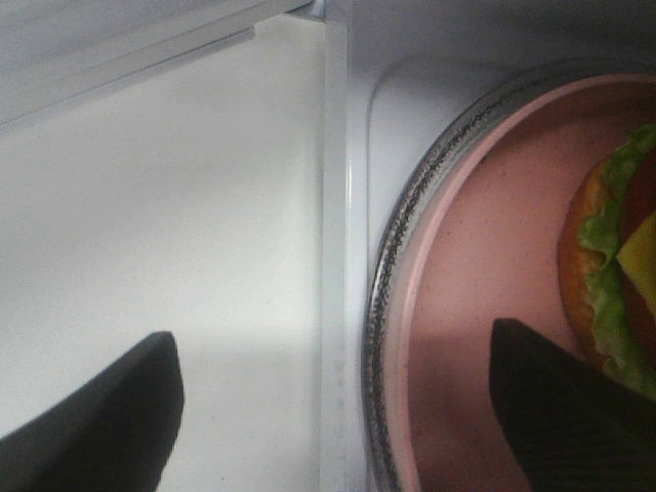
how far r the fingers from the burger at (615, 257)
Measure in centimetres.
10.1 cm.
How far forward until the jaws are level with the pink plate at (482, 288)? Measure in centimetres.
6.2 cm.
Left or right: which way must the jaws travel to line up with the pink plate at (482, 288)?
Right.
